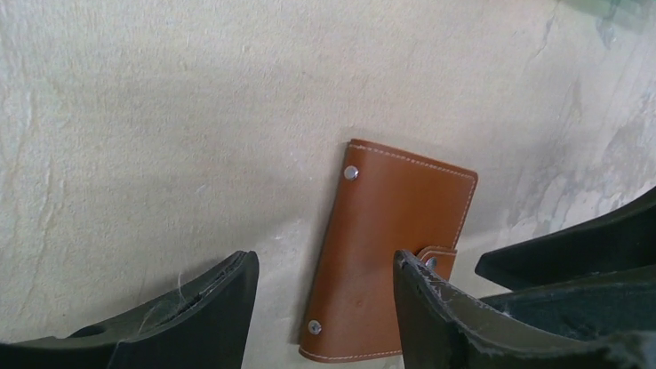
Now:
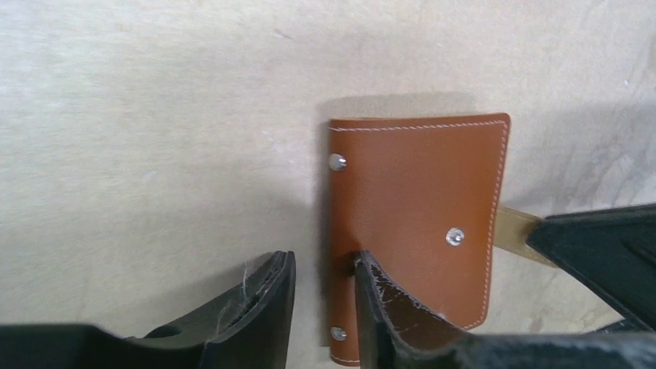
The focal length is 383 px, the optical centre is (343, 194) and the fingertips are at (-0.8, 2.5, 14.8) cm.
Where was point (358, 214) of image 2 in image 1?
[364, 222]
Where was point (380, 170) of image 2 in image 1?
[382, 187]
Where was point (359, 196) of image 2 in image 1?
[365, 206]
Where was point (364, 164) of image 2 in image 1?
[372, 179]
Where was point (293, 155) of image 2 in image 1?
[312, 172]
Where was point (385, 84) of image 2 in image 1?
[382, 116]
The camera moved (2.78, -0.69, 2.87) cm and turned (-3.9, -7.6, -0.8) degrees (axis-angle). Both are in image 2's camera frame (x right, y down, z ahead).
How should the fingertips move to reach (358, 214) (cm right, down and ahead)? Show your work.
Match in image 1: (364, 222)
Lens distortion: small
Without the rotation = (364, 222) rotated by (3.9, 7.6, 0.8) degrees = (415, 197)
Shift in x = 415 − 358 = 57 px
Pixels from centre = 415 − 343 = 72 px
Depth = (focal length × move right − pixels from centre × move ahead) / shift = (383 × 2.78 − 72 × 2.87) / 57 = (1064.74 − 206.64) / 57 = 858.1 / 57 = 15.1 cm
Right of the camera = (x − centre x) × depth / focal length = (358 − 343) × 15.1 / 383 = 0.6 cm
Down from the camera = (y − centre y) × depth / focal length = (214 − 194) × 15.1 / 383 = 0.8 cm
Offset = (right, down, depth) − fingertips = (0.6, 0.8, 15.1) − (-0.8, 2.5, 14.8) = (1.4, -1.7, 0.3) cm
Is that point where the fingertips would close? maybe
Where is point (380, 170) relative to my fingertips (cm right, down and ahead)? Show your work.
Match in image 1: (382, 187)
Lens distortion: small
Without the rotation = (382, 187) rotated by (3.9, 7.6, 0.8) degrees = (435, 161)
Shift in x = 435 − 380 = 55 px
Pixels from centre = 435 − 343 = 92 px
Depth = (focal length × move right − pixels from centre × move ahead) / shift = (383 × 2.78 − 92 × 2.87) / 55 = (1064.74 − 264.04) / 55 = 800.7 / 55 = 14.6 cm
Right of the camera = (x − centre x) × depth / focal length = (380 − 343) × 14.6 / 383 = 1.4 cm
Down from the camera = (y − centre y) × depth / focal length = (170 − 194) × 14.6 / 383 = -0.9 cm
Offset = (right, down, depth) − fingertips = (1.4, -0.9, 14.6) − (-0.8, 2.5, 14.8) = (2.2, -3.4, -0.2) cm
Is that point where the fingertips would close? no
